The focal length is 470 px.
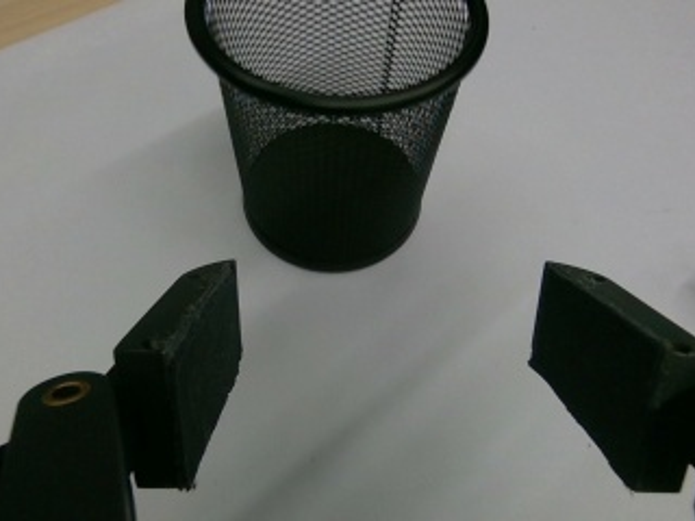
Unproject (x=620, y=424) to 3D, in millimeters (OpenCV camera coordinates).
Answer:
(44, 27, 76)

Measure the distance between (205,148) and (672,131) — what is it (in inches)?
10.11

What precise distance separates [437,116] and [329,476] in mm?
131

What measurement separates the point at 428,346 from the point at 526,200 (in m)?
0.094

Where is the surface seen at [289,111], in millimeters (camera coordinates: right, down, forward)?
(-16, -40, 128)

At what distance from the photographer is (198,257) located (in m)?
0.211

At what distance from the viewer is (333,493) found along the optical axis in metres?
0.168

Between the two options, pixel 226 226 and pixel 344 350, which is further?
pixel 226 226

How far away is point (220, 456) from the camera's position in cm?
17.3

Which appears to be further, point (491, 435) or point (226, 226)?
point (226, 226)

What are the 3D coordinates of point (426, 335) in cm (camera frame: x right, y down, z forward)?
(3.3, 3.1, 19.8)

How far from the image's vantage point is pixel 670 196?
0.239 m

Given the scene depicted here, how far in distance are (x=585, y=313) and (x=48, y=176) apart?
24.3 centimetres

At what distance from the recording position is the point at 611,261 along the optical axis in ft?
0.718

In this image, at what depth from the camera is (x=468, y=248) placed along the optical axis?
21.9cm

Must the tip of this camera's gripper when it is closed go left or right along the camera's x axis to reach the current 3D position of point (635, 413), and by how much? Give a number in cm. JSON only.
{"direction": "right", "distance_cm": 3.5}

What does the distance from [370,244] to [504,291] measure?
6.5 cm

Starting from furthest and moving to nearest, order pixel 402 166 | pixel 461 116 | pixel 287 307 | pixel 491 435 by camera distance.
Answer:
pixel 461 116
pixel 287 307
pixel 491 435
pixel 402 166

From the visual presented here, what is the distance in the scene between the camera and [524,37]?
0.973 ft

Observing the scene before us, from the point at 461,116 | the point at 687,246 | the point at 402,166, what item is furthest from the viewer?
the point at 461,116

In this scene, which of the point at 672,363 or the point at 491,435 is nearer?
the point at 672,363

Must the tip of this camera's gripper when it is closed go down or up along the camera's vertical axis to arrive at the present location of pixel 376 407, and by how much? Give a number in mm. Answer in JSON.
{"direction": "down", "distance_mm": 49}

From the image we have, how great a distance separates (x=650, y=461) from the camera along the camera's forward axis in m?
0.071

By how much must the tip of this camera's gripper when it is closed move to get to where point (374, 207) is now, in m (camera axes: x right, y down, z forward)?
(0.000, -0.027, 0.061)

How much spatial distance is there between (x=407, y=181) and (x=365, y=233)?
3.0 cm

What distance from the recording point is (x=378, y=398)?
185mm

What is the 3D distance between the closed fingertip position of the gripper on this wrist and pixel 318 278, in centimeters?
9.8
